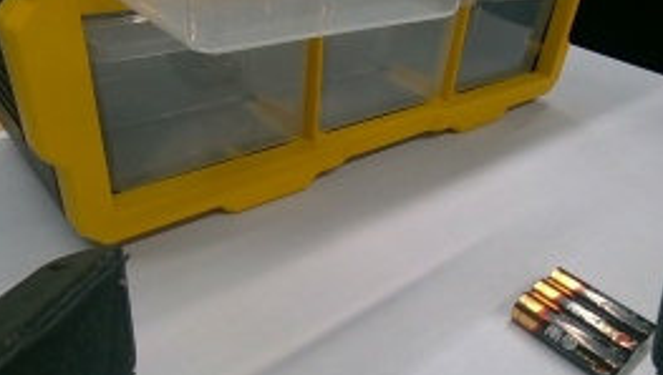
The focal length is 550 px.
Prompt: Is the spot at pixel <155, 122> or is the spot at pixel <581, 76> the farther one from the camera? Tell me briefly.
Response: Looks like the spot at pixel <581, 76>.

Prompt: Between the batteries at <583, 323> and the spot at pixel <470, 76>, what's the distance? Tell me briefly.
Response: The distance is about 22.8 cm.

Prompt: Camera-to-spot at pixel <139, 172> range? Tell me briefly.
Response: About 26.4 cm.

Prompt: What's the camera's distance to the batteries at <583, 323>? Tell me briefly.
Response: About 23.3 cm from the camera.

